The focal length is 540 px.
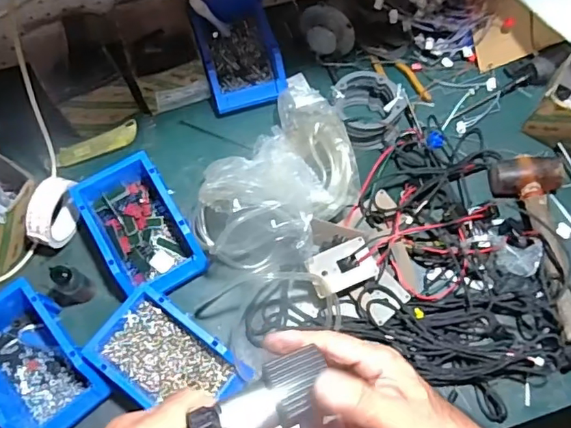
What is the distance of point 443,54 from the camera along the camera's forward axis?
2.905 feet

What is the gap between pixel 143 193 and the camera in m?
0.798

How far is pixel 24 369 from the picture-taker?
2.383 feet

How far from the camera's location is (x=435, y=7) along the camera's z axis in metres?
0.864

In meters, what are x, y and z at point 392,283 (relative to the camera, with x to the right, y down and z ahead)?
(0.150, 0.097, 0.744)

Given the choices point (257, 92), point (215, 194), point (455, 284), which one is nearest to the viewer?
point (215, 194)

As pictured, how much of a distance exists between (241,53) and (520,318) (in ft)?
1.919

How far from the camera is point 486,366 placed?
0.688m

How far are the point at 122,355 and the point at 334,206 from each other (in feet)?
1.114

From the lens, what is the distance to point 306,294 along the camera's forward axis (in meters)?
0.772

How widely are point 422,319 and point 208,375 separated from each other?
299 millimetres

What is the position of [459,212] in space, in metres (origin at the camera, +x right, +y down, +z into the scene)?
(0.246, -0.002, 0.750)

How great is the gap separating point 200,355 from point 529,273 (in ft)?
1.493

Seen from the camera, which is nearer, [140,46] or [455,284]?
[455,284]

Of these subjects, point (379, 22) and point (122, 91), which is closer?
point (122, 91)

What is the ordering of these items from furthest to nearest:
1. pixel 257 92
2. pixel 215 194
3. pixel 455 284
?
pixel 257 92 → pixel 455 284 → pixel 215 194

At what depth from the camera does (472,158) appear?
828 mm

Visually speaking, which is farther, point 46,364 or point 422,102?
point 422,102

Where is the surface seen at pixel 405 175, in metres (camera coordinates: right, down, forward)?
(0.180, -0.058, 0.797)

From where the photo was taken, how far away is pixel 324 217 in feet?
2.460

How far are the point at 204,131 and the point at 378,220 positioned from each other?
314 millimetres

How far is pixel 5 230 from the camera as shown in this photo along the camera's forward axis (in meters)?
0.734

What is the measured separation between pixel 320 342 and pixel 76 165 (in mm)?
578
